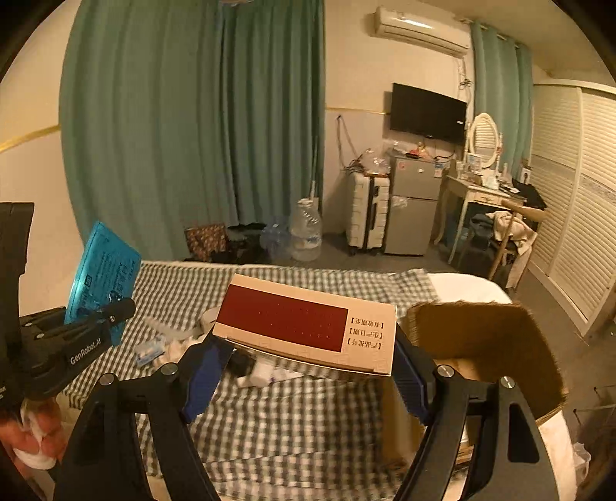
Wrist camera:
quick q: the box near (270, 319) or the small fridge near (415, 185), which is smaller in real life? the box
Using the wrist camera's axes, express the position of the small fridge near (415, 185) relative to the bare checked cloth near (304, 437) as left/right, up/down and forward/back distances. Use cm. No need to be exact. 82 centimeters right, 82 centimeters up and 131 centimeters forward
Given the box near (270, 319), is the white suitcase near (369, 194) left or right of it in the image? right
